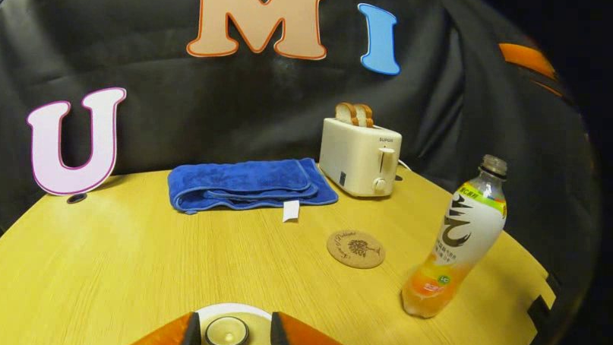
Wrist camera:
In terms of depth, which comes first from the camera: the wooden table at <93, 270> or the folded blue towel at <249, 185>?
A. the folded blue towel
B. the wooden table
B
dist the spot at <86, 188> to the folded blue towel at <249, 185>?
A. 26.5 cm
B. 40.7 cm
B
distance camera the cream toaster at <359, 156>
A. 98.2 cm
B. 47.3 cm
B
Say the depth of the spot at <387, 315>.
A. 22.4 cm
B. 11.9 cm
A
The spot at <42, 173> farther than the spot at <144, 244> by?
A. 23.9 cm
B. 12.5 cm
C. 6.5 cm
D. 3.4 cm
C
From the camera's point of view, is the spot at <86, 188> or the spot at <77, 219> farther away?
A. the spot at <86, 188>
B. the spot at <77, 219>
A
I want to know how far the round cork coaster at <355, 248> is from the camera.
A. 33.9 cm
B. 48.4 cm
A
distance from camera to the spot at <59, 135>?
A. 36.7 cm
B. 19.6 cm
A
